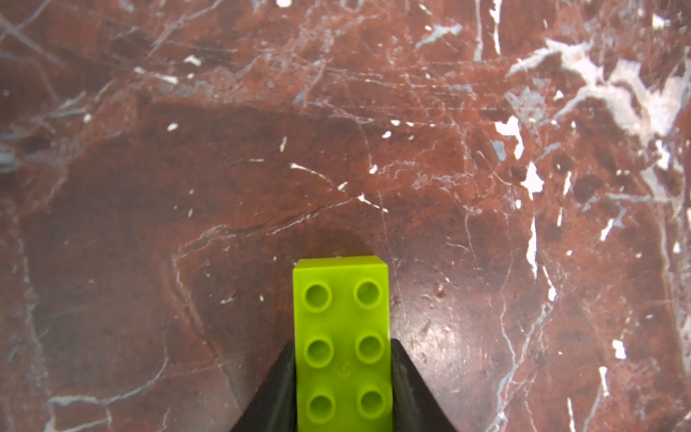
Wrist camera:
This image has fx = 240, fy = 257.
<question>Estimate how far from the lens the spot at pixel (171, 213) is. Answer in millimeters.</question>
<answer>94 millimeters.</answer>
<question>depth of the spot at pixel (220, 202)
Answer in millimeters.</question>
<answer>96 millimeters.</answer>
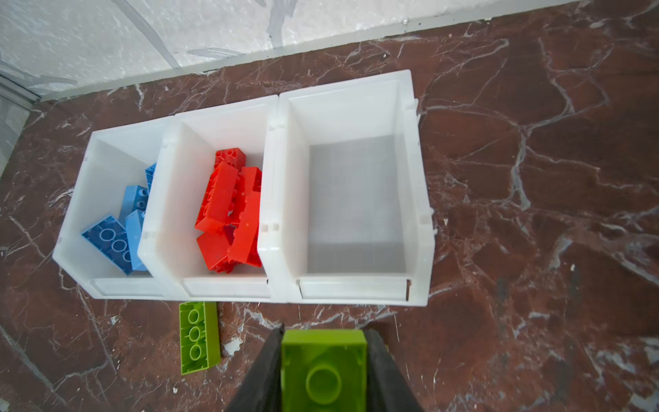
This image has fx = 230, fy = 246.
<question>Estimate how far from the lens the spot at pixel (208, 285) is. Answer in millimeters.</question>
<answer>226 millimeters.</answer>
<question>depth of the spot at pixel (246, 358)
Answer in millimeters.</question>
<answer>242 millimeters.</answer>
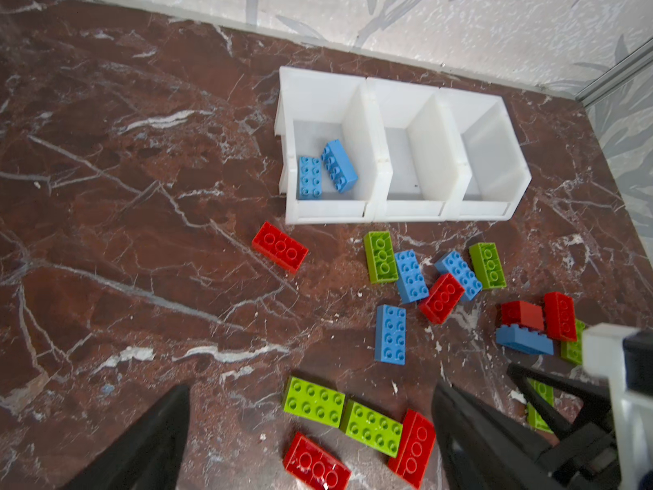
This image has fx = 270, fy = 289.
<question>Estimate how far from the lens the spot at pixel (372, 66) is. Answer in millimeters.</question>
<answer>514 millimeters.</answer>
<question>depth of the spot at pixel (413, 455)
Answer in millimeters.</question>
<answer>313 millimeters.</answer>
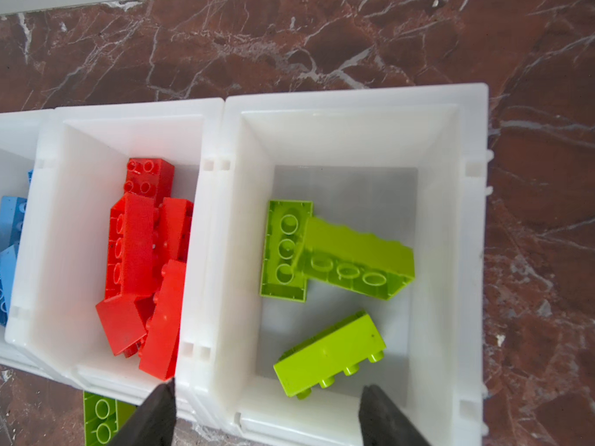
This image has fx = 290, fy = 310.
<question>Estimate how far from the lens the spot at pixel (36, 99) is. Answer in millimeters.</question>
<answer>286 millimeters.</answer>
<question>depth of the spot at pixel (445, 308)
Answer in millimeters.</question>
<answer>136 millimeters.</answer>
